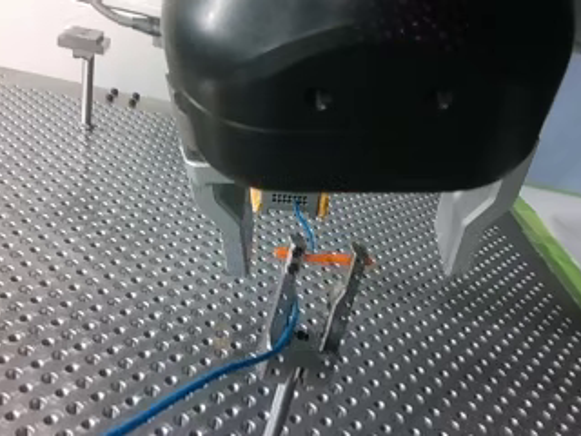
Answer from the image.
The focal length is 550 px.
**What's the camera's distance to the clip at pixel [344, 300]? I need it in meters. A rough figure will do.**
Maybe 0.21 m.

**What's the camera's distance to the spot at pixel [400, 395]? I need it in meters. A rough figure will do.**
Maybe 0.38 m.

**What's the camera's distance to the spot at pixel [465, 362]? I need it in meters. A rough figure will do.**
Maybe 0.43 m.

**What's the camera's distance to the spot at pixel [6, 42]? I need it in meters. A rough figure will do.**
Maybe 1.09 m.

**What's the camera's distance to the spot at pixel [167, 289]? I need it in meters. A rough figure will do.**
Maybe 0.43 m.

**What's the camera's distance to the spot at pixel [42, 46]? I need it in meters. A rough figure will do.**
Maybe 1.10 m.

